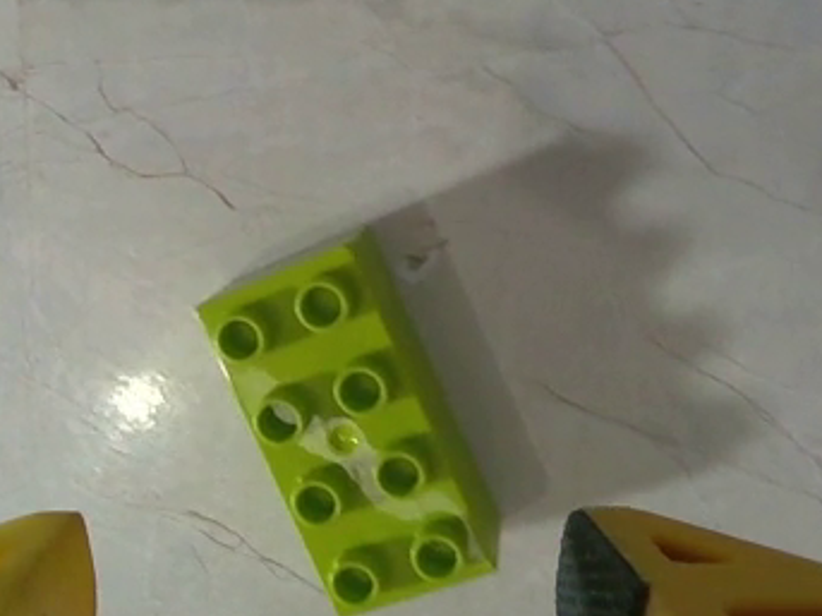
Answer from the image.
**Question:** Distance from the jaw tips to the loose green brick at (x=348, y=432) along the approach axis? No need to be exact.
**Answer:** 6 cm.

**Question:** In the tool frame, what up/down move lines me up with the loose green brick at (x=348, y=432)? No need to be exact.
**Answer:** Down: 4 cm.

